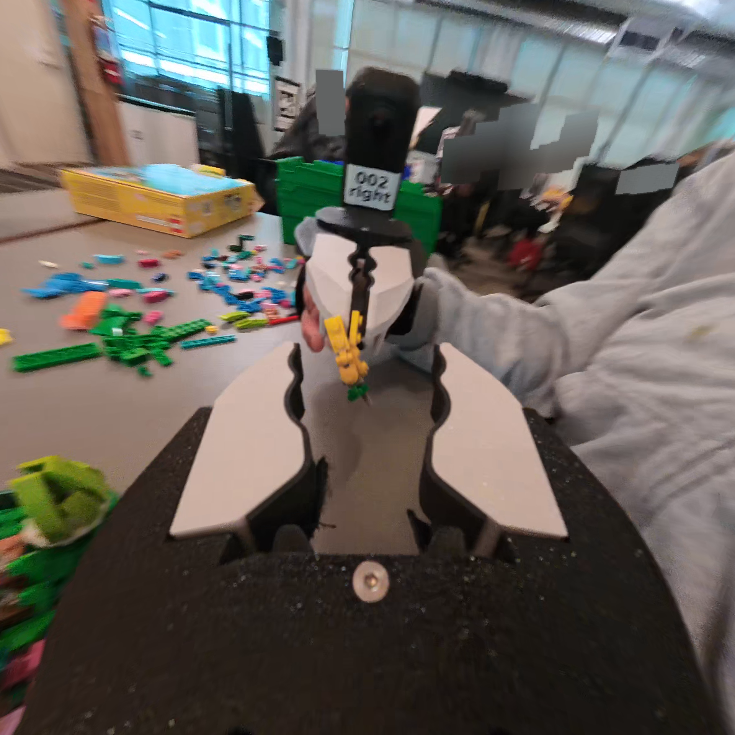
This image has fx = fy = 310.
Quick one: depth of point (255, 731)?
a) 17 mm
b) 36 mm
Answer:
b) 36 mm
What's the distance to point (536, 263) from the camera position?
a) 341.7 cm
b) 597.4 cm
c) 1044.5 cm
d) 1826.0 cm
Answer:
a) 341.7 cm
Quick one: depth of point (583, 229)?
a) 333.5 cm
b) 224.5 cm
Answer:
b) 224.5 cm
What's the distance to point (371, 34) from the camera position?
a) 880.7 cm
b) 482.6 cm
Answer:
b) 482.6 cm
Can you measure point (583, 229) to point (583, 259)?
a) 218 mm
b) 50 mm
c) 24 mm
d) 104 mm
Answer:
a) 218 mm
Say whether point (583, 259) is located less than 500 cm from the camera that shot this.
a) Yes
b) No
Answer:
a) Yes
